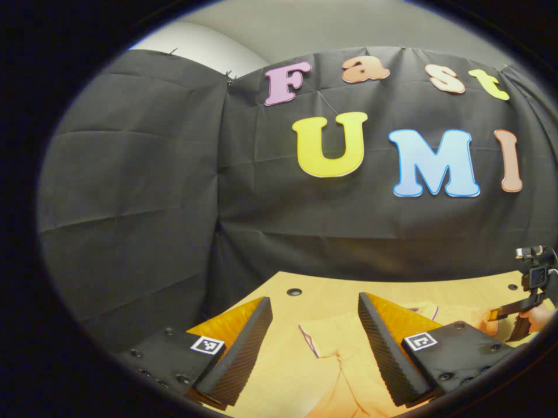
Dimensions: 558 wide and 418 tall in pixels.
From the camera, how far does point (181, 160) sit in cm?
90.9

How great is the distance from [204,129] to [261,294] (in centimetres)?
110.7

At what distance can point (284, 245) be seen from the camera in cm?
87.8

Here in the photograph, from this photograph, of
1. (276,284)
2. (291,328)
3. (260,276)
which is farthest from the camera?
(260,276)

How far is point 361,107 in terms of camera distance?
712 mm

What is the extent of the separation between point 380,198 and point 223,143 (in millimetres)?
1014

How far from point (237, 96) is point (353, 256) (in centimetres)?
142.1

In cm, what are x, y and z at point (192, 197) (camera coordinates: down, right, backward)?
(-7.3, -49.2, -96.5)

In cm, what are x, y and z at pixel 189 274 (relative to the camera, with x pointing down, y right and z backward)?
(39.1, -50.6, -87.5)

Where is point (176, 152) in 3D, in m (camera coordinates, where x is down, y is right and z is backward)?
(-0.350, -0.583, -0.877)

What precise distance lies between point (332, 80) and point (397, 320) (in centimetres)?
119.4

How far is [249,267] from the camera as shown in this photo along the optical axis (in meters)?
1.014

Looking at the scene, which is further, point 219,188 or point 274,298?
point 219,188

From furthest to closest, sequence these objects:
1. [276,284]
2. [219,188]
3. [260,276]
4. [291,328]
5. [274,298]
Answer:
1. [219,188]
2. [260,276]
3. [276,284]
4. [274,298]
5. [291,328]

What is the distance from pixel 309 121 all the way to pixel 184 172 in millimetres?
731

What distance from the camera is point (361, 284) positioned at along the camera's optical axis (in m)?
0.622

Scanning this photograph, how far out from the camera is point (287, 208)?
87.7 cm

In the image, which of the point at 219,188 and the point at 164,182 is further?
the point at 219,188

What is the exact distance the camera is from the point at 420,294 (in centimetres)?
45.3

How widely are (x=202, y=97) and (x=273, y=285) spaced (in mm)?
1360

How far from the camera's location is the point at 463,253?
447mm

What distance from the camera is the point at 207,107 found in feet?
3.417

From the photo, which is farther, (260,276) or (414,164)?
(260,276)
